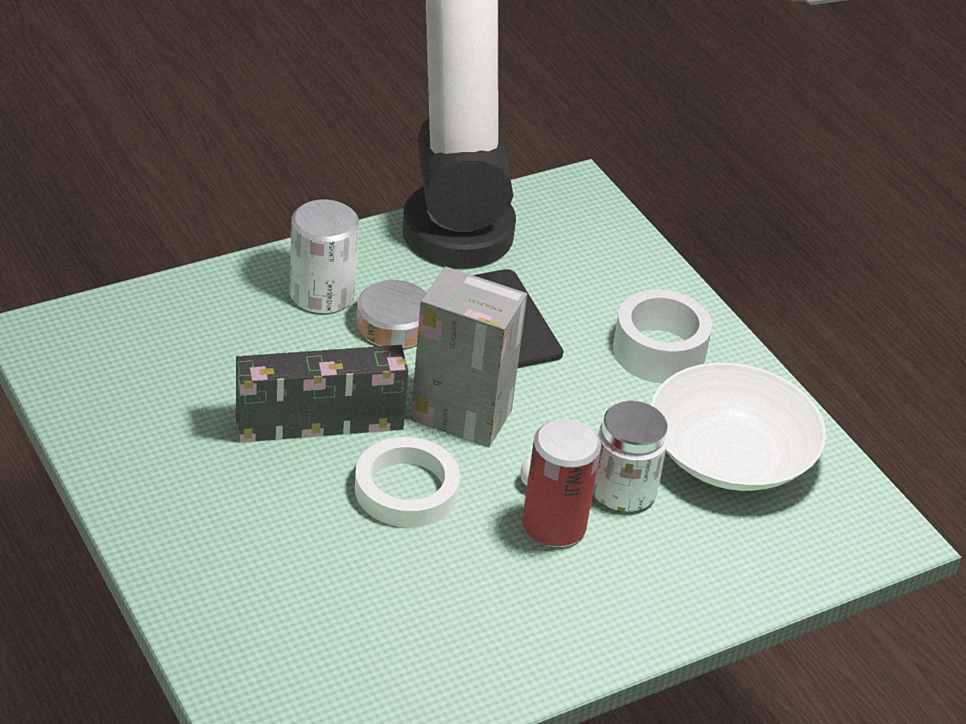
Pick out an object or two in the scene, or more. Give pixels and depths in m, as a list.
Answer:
- can [560, 483]: 1.956 m
- box [320, 392]: 2.068 m

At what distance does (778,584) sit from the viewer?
2010 mm

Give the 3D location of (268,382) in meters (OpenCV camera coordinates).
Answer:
(-0.217, 0.021, 2.044)

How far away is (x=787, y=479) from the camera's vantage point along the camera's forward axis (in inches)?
80.93

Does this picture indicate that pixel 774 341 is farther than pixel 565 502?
Yes

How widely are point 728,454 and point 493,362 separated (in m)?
0.285

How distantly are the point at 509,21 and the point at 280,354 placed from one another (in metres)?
2.072

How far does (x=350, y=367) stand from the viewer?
2.067 meters

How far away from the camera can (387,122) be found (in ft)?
12.204

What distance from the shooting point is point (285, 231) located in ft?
11.335

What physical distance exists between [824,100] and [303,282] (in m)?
1.924

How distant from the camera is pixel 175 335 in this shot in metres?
2.210

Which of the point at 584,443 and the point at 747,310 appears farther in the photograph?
the point at 747,310

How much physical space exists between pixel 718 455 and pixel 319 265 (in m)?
0.480

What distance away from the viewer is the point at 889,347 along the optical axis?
3365 millimetres

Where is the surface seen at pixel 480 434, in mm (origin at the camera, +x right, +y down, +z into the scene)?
(-2, 76, 2113)

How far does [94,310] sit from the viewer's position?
2.229 meters

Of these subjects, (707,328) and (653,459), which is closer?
(653,459)
